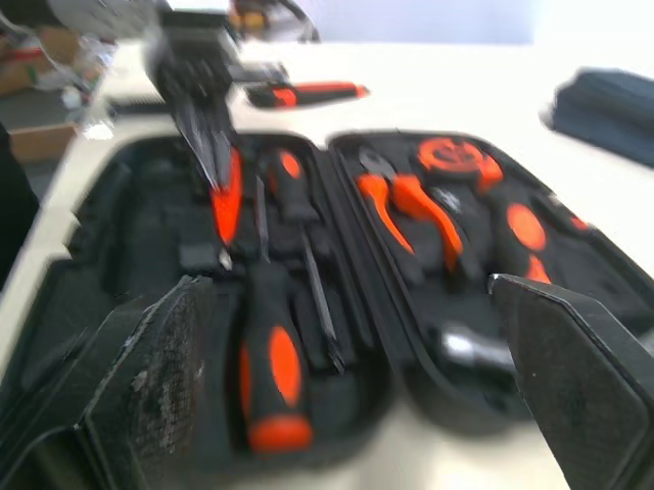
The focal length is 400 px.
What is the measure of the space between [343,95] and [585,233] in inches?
12.42

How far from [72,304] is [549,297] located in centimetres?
18.5

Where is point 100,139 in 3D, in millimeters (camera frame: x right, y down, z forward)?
(-194, -92, 337)

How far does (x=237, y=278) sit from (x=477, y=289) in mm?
124

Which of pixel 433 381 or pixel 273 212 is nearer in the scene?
pixel 433 381

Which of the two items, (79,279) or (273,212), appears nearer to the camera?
(79,279)

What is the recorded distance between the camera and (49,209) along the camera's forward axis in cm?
25.4

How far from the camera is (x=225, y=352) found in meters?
0.17

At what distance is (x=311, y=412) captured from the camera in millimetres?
150

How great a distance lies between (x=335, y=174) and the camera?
27.7 centimetres

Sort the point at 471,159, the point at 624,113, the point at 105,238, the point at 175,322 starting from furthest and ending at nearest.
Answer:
the point at 624,113, the point at 471,159, the point at 105,238, the point at 175,322

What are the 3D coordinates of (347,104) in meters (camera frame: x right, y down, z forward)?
(0.021, -0.162, 0.456)

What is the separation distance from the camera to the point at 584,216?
1.015 feet

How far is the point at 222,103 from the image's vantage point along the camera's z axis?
0.902ft

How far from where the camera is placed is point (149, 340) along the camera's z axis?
65mm

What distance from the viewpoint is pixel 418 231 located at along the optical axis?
0.775 ft

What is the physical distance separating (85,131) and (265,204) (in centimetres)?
21.4

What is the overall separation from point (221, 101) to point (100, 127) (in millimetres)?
154

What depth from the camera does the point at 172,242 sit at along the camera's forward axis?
0.23 m

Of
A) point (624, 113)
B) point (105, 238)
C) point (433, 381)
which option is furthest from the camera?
point (624, 113)

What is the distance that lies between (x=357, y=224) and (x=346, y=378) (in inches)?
3.79

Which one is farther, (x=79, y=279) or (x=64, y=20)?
(x=64, y=20)

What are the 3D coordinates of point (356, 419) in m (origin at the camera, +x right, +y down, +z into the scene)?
(0.010, 0.066, 0.153)
